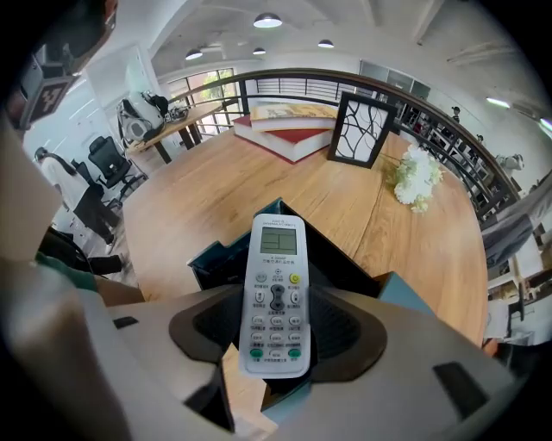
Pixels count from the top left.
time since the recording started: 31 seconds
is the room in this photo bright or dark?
it's bright, with ceiling lights and daylight coming through the windows.

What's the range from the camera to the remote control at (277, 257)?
10.0 cm

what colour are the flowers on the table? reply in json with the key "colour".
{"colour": "white"}

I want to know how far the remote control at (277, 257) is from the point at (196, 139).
150.7 cm

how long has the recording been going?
it's been going for 31 seconds.

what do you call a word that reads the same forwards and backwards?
it's called a palindrome.

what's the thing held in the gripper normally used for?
it's normally used to control an appliance from a distance by pressing its buttons.

